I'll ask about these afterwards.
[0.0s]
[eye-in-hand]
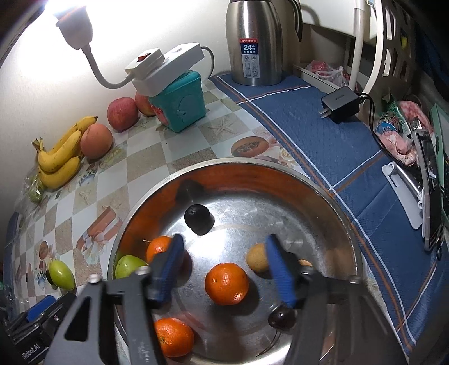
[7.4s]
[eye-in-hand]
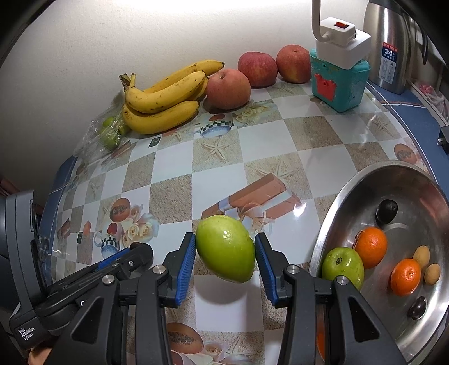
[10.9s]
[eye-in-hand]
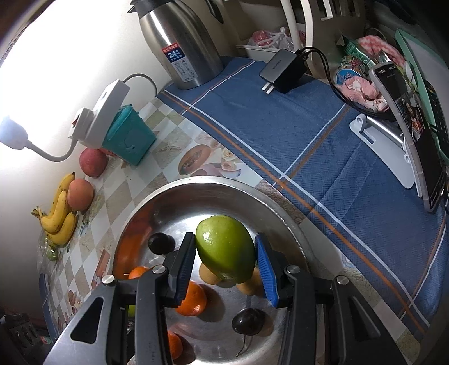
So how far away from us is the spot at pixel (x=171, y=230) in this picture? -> about 200 millimetres
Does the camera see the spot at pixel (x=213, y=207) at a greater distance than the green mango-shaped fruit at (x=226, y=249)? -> yes
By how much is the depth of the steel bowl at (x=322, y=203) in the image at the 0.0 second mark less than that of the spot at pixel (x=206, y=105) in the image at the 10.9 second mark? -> 134 millimetres
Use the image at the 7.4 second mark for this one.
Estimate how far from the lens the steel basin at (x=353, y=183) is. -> about 124 millimetres
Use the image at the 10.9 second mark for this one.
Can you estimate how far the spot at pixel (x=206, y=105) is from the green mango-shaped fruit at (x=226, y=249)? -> about 260 millimetres
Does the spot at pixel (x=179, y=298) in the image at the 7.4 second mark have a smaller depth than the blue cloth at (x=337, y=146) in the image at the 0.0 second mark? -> yes
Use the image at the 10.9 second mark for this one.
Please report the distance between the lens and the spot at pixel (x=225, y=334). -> about 132 millimetres
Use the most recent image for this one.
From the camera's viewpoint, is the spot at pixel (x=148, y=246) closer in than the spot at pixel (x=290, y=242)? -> no
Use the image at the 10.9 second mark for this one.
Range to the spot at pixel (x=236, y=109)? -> about 245 millimetres
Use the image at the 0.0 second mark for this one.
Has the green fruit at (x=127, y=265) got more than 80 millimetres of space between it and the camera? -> yes
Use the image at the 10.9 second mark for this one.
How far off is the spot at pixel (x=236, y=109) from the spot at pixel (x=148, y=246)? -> about 235 millimetres
